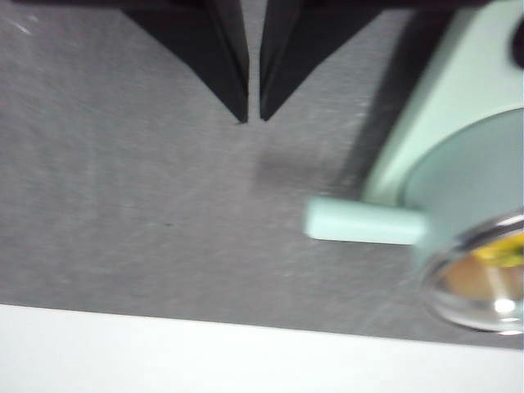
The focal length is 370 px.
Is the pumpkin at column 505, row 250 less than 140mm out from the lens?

No.

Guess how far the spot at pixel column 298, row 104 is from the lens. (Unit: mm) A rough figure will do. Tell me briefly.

323mm, roughly.

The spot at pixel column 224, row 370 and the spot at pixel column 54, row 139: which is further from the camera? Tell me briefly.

The spot at pixel column 224, row 370 sits farther back.

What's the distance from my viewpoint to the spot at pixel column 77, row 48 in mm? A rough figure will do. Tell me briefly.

293mm, roughly.

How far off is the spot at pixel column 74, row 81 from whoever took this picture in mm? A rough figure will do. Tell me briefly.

It's roughly 315mm from the lens.

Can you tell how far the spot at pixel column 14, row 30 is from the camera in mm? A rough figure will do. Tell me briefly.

About 284mm from the camera.

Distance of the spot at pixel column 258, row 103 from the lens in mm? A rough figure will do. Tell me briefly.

I'd say 324mm.

